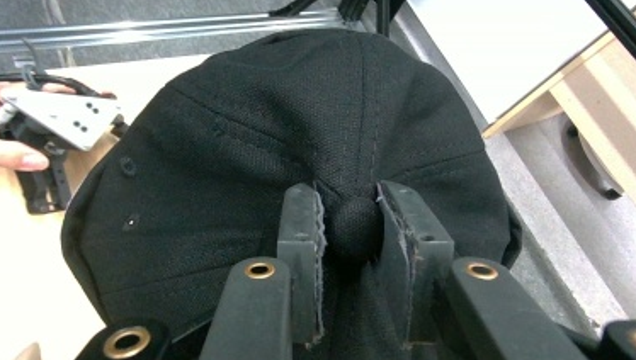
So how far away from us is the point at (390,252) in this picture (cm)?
9 cm
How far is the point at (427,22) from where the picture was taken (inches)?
65 in
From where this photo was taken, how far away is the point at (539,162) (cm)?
163 cm
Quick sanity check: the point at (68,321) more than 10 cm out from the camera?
Yes
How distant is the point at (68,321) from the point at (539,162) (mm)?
1782 mm
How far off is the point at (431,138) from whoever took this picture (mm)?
142 mm
